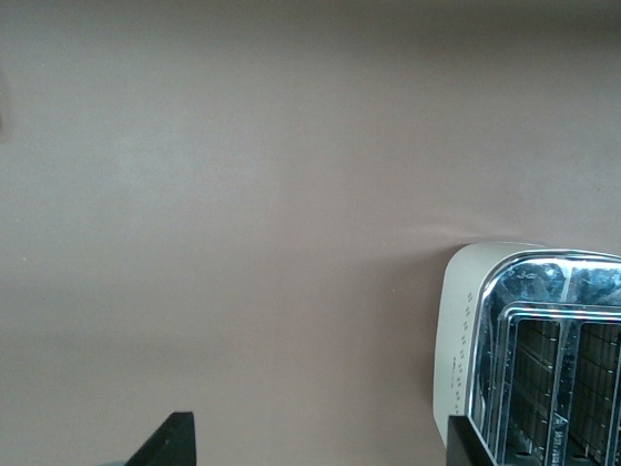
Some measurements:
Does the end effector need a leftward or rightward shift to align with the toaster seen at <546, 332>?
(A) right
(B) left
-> A
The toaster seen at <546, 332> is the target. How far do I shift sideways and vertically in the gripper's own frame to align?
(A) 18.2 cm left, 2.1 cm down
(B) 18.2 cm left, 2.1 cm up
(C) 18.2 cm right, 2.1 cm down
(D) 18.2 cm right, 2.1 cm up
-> C
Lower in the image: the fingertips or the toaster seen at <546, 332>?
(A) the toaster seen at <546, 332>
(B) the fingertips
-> B
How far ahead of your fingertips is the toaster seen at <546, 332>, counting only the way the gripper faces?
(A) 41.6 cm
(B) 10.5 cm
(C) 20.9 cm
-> C
